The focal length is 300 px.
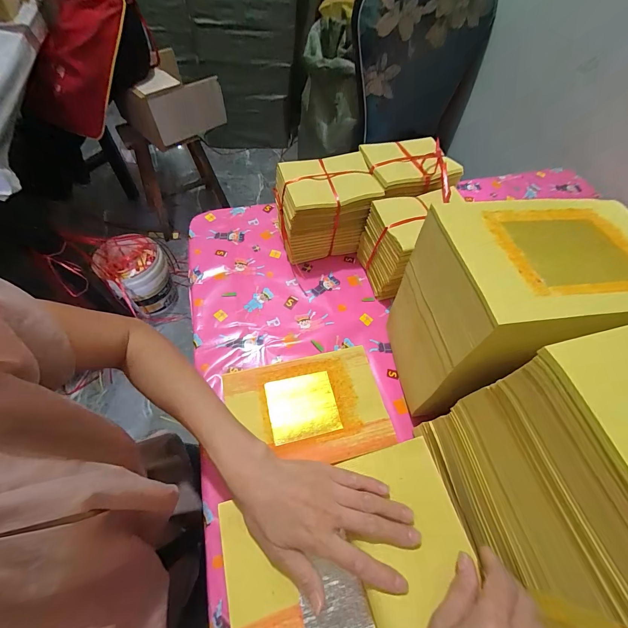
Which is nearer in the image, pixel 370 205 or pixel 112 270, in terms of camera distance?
pixel 370 205

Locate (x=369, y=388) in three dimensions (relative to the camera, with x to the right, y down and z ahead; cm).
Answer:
(8.8, 11.8, 47.8)

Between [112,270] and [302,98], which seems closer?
[112,270]

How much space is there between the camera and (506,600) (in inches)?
8.91

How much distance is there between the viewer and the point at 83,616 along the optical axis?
227 mm

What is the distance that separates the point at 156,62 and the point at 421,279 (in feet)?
4.582

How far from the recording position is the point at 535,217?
13.07 inches

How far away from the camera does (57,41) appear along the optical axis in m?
1.028

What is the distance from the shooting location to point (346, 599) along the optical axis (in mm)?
283

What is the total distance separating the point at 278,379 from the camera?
477 millimetres

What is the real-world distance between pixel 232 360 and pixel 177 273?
117.2cm

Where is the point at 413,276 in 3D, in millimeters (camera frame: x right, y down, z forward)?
(130, -49, 395)

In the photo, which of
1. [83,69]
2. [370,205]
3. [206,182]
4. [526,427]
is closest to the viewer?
[526,427]

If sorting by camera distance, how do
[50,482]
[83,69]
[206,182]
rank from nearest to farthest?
[50,482] → [83,69] → [206,182]

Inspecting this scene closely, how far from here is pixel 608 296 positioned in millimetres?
266

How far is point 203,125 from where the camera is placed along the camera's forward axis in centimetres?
130.1

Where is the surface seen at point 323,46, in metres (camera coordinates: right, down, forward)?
(0.043, -1.241, 1.407)

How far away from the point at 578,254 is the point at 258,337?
1.407 ft

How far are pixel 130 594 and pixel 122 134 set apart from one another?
1738 millimetres

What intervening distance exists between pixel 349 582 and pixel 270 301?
403 millimetres

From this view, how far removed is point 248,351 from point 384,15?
3.193 feet

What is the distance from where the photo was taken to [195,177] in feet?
5.950
